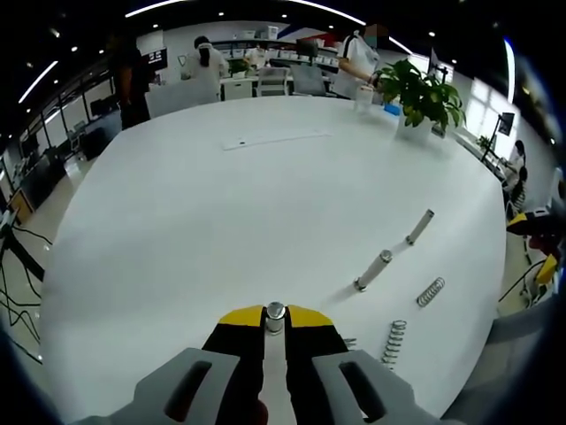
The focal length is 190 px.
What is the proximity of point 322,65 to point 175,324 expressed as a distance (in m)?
6.036

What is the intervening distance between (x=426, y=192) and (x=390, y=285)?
0.889 feet

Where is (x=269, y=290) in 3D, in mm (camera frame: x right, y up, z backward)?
(-9, -67, -171)

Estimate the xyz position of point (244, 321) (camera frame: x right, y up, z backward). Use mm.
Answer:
(-17, -51, -84)

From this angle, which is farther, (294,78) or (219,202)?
(294,78)

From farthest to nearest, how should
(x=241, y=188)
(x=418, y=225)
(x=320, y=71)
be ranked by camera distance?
1. (x=320, y=71)
2. (x=241, y=188)
3. (x=418, y=225)

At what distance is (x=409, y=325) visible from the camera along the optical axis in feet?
0.454

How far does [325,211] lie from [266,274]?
122 millimetres

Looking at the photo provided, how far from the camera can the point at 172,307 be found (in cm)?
14.9

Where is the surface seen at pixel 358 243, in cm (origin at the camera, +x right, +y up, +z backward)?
(9.8, -2.8, -21.3)

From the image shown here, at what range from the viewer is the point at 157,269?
0.577 ft

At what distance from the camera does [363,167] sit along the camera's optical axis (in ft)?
1.124

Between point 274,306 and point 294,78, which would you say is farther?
point 294,78

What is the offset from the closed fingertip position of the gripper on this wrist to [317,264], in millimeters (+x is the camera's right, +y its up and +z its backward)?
(39, 13, -78)

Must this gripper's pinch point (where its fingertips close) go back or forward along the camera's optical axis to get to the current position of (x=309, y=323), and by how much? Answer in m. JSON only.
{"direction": "back", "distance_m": 0.035}

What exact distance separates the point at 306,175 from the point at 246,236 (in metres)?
0.156

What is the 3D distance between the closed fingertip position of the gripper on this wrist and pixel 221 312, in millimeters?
72

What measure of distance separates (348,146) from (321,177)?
0.594 ft

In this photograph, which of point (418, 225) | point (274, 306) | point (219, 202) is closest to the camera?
point (274, 306)

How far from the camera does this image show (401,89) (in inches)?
16.78

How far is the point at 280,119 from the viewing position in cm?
52.8

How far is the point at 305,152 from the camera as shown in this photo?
367 millimetres

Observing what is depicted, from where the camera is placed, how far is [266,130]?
1.480 feet

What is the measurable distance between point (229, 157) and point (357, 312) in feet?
1.101

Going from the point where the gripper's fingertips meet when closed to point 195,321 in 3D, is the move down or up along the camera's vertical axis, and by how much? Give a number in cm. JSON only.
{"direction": "down", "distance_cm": 3.5}

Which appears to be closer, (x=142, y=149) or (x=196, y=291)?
(x=196, y=291)

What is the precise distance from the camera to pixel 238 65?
2373mm
